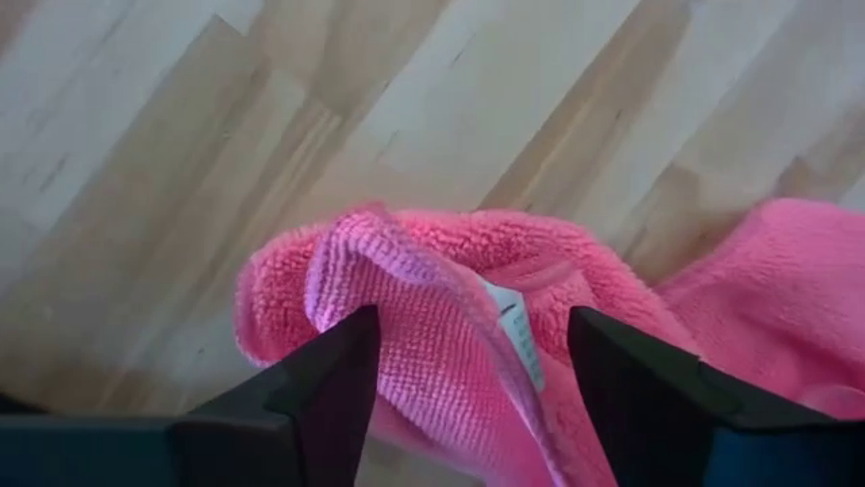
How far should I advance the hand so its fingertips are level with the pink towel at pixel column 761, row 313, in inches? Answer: 1.5
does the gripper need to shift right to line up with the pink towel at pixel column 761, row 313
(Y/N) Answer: Y
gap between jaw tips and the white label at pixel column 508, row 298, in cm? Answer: 1.0
